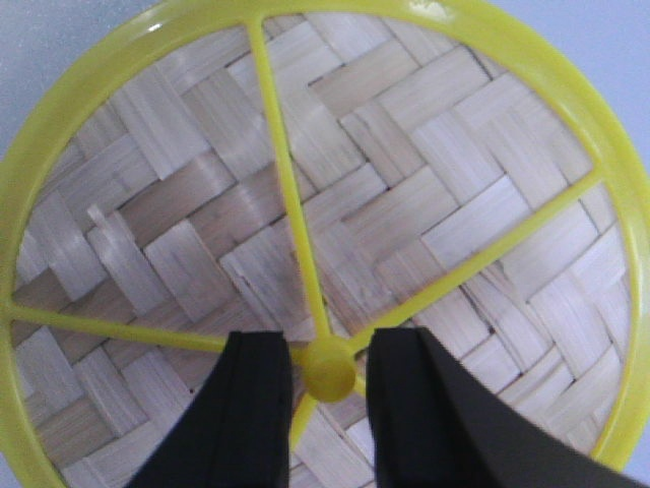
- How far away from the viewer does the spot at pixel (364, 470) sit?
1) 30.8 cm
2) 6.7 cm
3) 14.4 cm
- 3)
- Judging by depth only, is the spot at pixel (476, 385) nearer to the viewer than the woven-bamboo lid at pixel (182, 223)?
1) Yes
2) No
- 1)
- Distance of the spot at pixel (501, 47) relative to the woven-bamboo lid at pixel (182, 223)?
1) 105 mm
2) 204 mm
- 1)
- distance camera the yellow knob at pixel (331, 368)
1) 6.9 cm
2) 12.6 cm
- 2)
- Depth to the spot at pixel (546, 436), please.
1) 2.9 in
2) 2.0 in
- 1)
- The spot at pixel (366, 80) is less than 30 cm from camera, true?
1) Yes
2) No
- 1)
